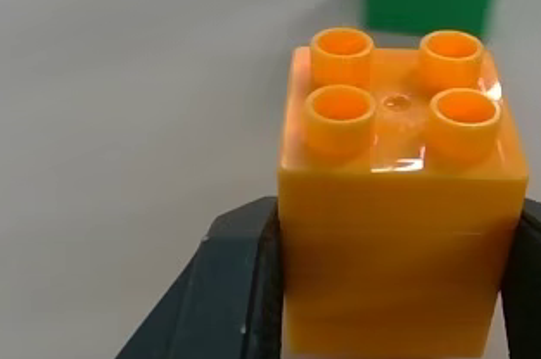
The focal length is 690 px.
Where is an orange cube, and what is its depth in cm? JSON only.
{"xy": [401, 170], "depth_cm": 8.4}
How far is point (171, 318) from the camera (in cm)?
6.9
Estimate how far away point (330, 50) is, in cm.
10.1
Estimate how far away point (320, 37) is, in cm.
10.0
